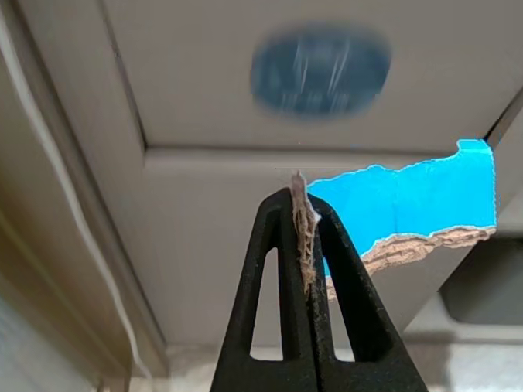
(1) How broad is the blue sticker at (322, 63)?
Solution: 9.9 cm.
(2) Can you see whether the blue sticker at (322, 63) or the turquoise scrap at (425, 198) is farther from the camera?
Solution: The blue sticker.
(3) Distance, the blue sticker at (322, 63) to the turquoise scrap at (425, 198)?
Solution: 24.8 cm.
